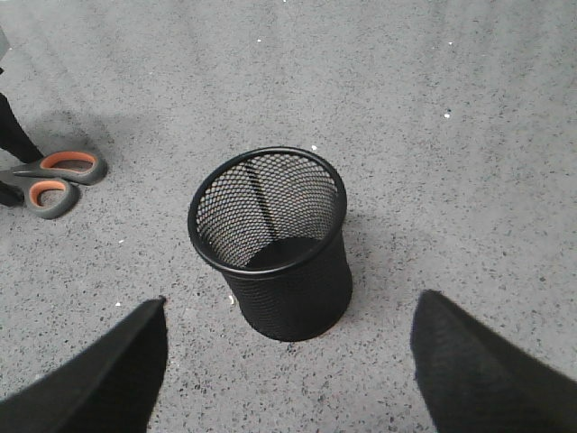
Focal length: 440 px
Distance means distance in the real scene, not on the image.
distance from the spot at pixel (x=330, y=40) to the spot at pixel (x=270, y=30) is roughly 8.2 cm
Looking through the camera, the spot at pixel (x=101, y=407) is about 7.6 cm away.
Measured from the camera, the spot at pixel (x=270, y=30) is 53.3 cm away.
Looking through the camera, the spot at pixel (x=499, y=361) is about 7.9 cm away.
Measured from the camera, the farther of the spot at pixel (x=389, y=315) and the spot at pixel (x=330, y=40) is the spot at pixel (x=330, y=40).
